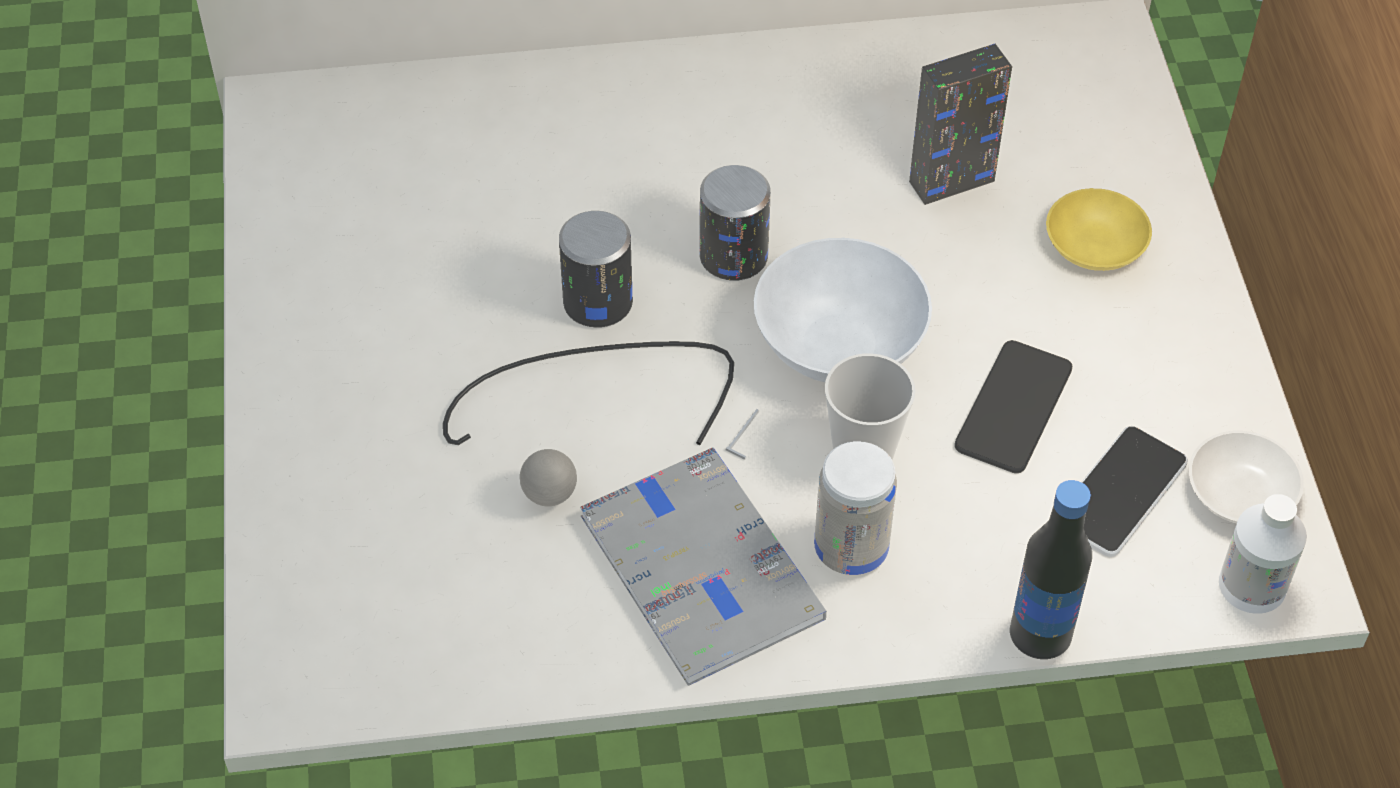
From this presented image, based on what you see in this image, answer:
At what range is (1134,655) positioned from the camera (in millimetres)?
2165

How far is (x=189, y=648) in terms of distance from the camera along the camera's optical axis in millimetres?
3116

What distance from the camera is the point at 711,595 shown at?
218.5cm

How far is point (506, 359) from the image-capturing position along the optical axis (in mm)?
2380

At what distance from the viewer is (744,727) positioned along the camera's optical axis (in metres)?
3.044

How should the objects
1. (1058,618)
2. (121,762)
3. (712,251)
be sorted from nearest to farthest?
(1058,618)
(712,251)
(121,762)

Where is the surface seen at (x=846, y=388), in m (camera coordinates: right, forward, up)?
(0.146, 2.278, 0.005)

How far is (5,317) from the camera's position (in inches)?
136.59

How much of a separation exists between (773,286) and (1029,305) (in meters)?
0.278

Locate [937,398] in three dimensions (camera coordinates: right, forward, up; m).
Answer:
(0.245, 2.351, -0.005)

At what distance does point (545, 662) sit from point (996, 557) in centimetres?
45.2

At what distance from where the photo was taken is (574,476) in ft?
7.361

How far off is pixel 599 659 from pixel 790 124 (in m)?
0.729

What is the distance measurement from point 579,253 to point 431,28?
43.9 cm

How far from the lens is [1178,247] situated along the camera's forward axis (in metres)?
2.477

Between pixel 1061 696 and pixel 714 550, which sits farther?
pixel 1061 696

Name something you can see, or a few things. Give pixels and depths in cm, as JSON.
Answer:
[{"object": "bowl", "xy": [1098, 229], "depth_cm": 248.7}, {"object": "phone", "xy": [1013, 406], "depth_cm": 233.4}]

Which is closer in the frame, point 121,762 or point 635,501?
point 635,501
